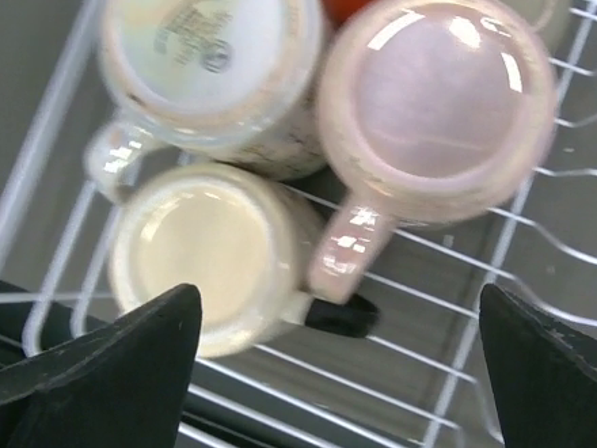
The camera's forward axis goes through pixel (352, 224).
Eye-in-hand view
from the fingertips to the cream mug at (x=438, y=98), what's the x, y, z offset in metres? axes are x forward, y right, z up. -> (0.038, 0.034, 0.064)
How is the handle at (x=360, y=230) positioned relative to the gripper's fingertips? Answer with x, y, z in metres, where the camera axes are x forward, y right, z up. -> (0.058, 0.007, 0.018)
